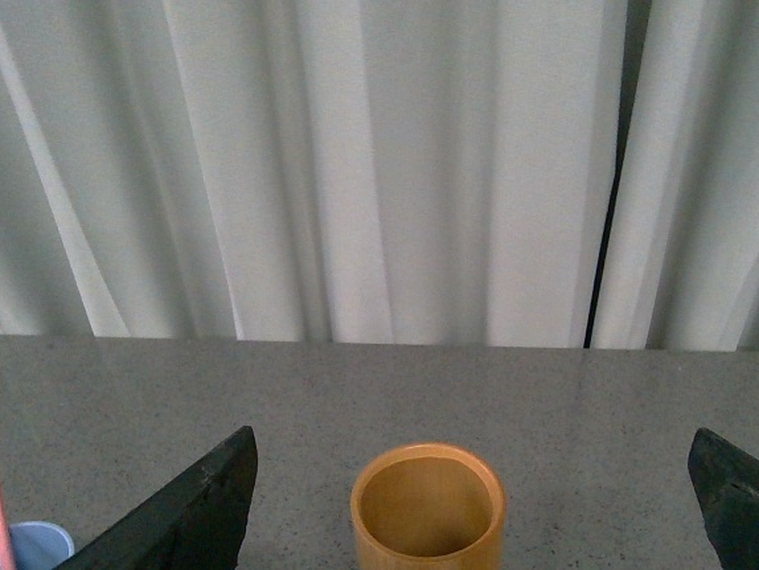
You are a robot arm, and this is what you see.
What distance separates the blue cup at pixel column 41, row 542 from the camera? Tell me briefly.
About 29.6 centimetres.
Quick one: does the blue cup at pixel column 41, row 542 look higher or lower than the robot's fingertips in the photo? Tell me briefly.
The blue cup at pixel column 41, row 542 is lower in the photo.
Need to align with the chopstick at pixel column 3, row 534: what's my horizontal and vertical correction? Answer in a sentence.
Jog 23.1 centimetres to the left and 16.7 centimetres down.
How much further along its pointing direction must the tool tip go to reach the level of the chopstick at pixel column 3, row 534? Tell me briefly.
Estimated 10.8 centimetres.
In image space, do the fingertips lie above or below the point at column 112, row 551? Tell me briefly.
The fingertips appear above the point at column 112, row 551 in the image.
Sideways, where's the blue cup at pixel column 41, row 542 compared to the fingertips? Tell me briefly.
Probably 22.3 centimetres to the left.
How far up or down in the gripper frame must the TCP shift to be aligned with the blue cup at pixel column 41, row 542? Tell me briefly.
18.6 centimetres down in the wrist view.
